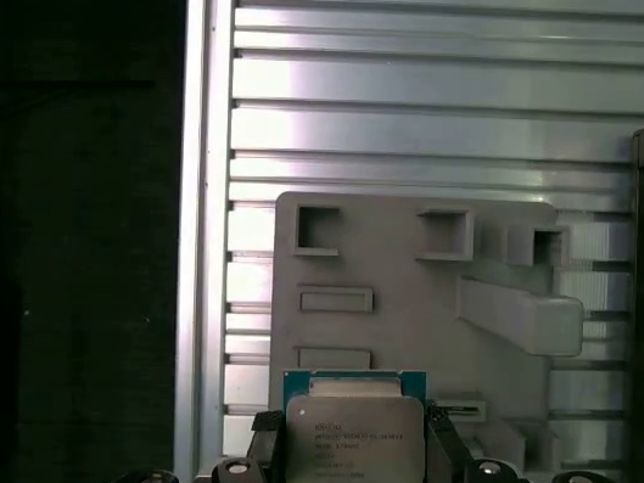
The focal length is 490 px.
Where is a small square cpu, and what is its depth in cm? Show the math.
Pixel: (356, 423)
Opposite edges: (288, 446), (424, 448)
Span in pixels = √((424 - 288)² + (448 - 446)²) = 136 px
Real span ≈ 4.2 cm
Distance = focal length × real span / span in pixels = 490 × 4.2 / 136 = 15.1 cm
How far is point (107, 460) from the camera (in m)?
1.179
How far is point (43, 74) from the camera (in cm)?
117.9
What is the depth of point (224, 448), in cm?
37.5
